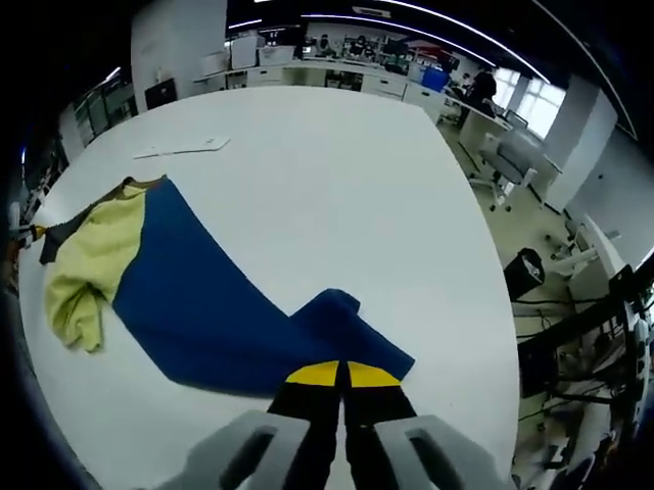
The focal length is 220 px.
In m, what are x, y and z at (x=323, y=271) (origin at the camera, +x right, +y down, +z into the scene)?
(-0.013, 0.008, 0.195)

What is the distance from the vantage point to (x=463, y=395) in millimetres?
139

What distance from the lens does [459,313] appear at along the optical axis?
0.606 feet

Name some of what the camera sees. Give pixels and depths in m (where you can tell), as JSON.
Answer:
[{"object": "black bin", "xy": [523, 274], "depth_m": 0.916}, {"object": "office chair", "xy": [511, 153]}, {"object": "flat white sheet", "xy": [184, 150], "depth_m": 0.305}]

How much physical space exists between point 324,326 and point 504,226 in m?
2.134

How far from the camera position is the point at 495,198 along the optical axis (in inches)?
69.46

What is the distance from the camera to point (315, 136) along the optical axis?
13.80 inches

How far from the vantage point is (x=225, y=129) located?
360mm

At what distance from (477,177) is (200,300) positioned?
8.155 feet

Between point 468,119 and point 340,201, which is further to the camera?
point 468,119

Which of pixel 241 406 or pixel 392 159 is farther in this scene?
pixel 392 159

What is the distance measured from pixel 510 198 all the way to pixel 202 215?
9.587ft

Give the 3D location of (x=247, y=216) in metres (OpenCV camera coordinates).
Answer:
(-0.101, -0.050, 0.222)

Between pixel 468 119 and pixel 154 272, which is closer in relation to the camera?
pixel 154 272

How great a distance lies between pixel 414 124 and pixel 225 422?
69.3 cm

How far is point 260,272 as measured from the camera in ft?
0.611

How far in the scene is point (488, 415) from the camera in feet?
0.410

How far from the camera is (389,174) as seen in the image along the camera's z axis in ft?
0.992
